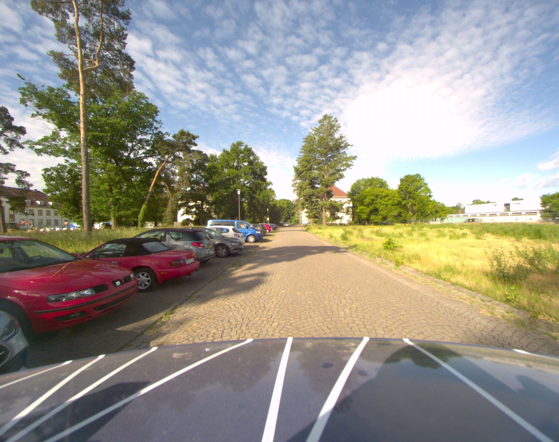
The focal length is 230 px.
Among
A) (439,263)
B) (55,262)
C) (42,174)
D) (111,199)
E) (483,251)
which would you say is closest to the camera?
(55,262)

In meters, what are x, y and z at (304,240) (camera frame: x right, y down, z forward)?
(2.44, 1.83, 20.69)

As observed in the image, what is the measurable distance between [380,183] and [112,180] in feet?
241

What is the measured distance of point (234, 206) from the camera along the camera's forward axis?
2613 inches

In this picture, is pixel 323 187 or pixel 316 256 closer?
pixel 316 256

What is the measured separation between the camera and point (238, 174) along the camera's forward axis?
65.6 m

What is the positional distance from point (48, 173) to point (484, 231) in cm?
8204

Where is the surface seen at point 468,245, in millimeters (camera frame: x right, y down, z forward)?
(11958, 1533, 13555)

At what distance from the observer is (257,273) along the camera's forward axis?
302 inches

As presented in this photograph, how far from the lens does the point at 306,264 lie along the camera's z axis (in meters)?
9.04

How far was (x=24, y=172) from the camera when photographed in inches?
1576

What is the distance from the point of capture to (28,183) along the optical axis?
41.0 m

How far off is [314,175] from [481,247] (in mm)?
47190

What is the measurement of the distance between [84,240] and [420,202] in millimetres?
49718

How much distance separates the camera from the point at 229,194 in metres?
66.7

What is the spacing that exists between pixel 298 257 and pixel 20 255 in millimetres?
8601

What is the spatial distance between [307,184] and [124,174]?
39446 millimetres

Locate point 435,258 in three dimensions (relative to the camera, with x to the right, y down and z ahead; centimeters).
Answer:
(656, 156, 903)

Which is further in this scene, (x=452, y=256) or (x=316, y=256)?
(x=316, y=256)

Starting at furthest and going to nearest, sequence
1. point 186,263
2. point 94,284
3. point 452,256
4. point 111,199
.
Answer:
point 111,199 → point 452,256 → point 186,263 → point 94,284

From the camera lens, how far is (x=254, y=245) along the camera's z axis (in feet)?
57.9

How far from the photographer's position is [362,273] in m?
7.28
